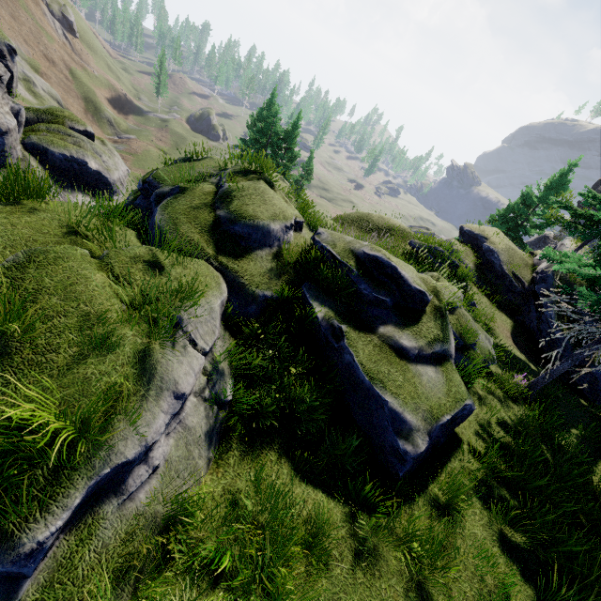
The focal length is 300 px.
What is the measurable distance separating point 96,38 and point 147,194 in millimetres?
103404

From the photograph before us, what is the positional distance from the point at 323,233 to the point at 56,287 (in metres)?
6.41

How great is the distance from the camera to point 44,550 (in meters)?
2.67

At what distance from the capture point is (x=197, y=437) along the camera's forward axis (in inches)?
198

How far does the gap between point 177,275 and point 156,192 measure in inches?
186

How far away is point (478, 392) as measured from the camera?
9.44 metres

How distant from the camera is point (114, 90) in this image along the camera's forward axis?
6550 cm

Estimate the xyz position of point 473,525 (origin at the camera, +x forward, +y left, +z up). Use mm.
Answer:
(5555, -3203, -4157)

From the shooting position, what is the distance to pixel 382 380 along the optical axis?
238 inches

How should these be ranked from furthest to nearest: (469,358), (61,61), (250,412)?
(61,61) > (469,358) > (250,412)

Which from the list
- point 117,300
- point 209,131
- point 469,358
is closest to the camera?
point 117,300

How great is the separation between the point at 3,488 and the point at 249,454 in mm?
3704

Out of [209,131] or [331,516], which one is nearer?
[331,516]

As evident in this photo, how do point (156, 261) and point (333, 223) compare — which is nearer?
point (156, 261)

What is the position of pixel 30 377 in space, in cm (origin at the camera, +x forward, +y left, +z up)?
(313, 281, -81)

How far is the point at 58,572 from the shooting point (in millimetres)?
2918

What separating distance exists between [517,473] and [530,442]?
4.30 ft

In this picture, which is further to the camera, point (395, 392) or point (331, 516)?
point (395, 392)

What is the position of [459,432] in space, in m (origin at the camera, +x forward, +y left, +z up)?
(7.63, -4.04, -3.35)

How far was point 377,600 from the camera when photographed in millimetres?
4129

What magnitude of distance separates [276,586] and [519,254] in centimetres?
2193

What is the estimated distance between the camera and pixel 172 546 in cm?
372

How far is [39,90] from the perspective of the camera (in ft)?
160
